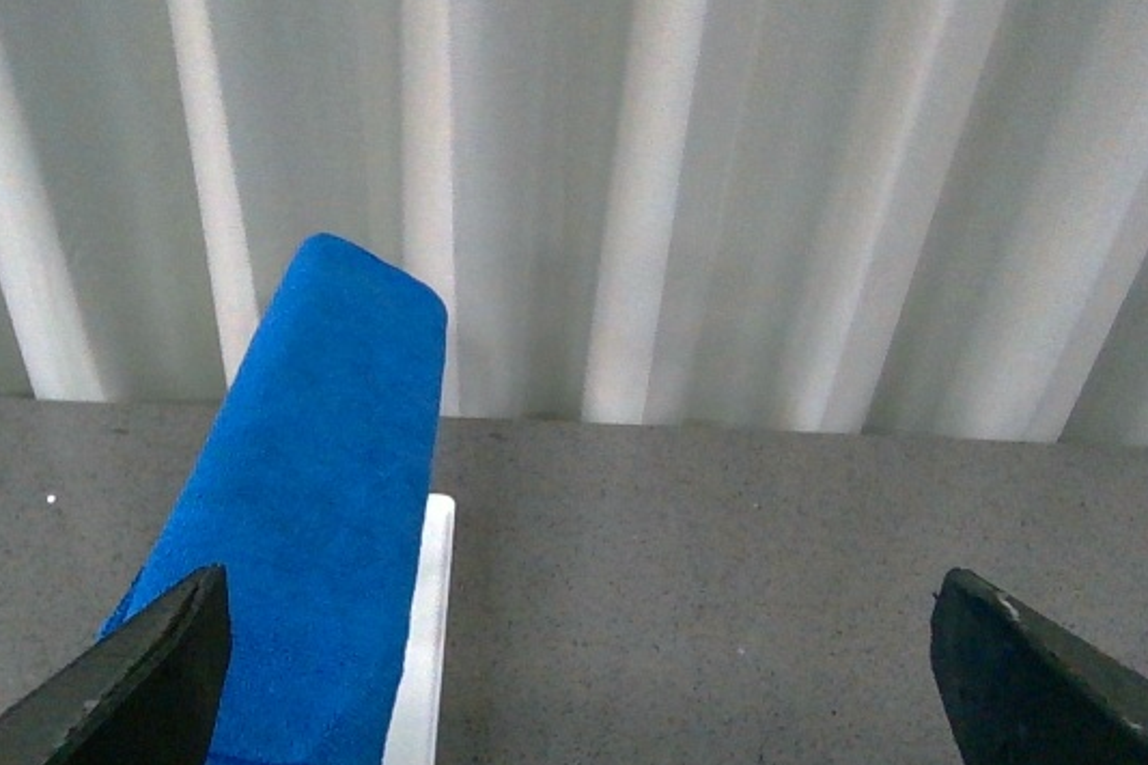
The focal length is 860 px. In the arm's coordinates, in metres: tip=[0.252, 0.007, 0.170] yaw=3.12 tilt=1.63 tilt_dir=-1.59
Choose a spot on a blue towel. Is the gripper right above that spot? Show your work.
Blue towel: pixel (306, 490)
Going straight down, the gripper lands: below the image
Error right in the image ~ -0.077 m
Error up in the image ~ 0.196 m
Image right, in the arm's axes = (cos(yaw), sin(yaw)) = (cos(3.12), sin(3.12)) = (-1.000, 0.022)
Image up, in the arm's axes = (-sin(yaw), cos(yaw)) = (-0.022, -1.000)
Move = error right * image right + error up * image up = -0.077 * (-1.000, 0.022) + 0.196 * (-0.022, -1.000) = (0.073, -0.198) m
Target = tip + move = (0.252, 0.007) + (0.073, -0.198) = (0.325, -0.191) m
Distance to move = sqrt(0.073**2 + (-0.198)**2) = 0.211 m
Lined up (within 0.02 m)? 0.211 >= 0.02, so no
